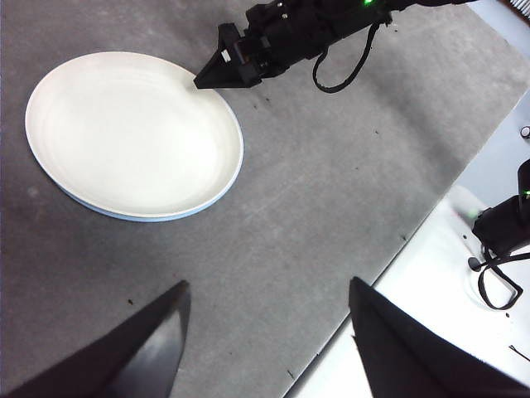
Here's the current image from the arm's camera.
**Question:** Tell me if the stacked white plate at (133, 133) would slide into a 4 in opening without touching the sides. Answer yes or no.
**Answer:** No

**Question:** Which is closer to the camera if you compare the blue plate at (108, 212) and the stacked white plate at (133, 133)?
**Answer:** blue plate

